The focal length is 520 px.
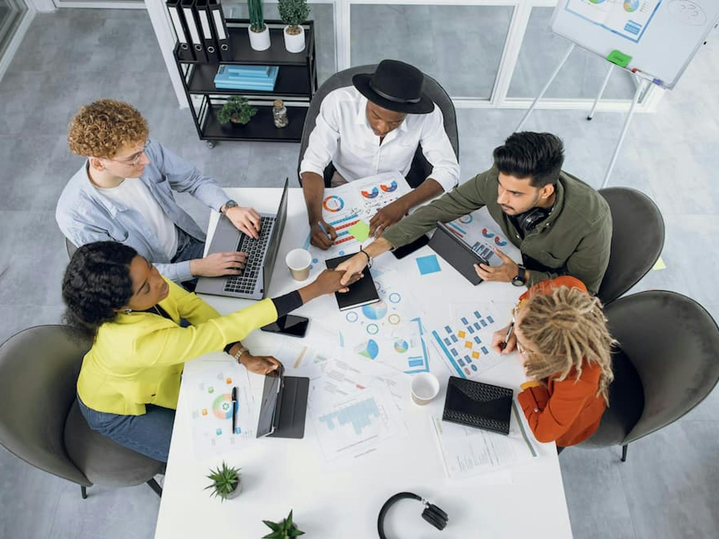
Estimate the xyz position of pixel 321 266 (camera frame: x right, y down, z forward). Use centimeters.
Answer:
(-15, -1, 203)

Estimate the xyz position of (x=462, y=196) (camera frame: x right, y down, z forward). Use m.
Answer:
(0.41, -0.29, 2.06)

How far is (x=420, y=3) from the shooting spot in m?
3.27

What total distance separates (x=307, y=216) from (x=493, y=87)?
7.47 feet

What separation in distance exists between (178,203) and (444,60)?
2.18 m

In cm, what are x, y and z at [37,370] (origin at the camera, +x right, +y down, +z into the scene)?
(-110, 35, 181)

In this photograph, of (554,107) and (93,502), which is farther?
(554,107)

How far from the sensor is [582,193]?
72.0 inches

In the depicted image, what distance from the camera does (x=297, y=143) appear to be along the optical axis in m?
3.56

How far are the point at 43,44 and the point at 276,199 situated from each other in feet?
10.6

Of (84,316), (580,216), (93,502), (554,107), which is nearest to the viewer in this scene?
(84,316)

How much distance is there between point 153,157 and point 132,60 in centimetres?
242

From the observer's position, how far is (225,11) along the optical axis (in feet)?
11.2

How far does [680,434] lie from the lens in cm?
252

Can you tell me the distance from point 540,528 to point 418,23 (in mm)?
3440

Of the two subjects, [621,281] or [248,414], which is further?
[621,281]

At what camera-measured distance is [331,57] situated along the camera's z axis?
3681 millimetres

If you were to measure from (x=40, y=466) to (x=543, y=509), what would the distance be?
1543 millimetres

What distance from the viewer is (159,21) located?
3.20 metres

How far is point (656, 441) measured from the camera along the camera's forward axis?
2.49 metres

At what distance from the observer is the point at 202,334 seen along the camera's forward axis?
5.33ft

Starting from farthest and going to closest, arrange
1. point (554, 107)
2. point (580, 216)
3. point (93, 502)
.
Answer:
point (554, 107) → point (93, 502) → point (580, 216)

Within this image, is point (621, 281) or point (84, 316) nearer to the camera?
point (84, 316)
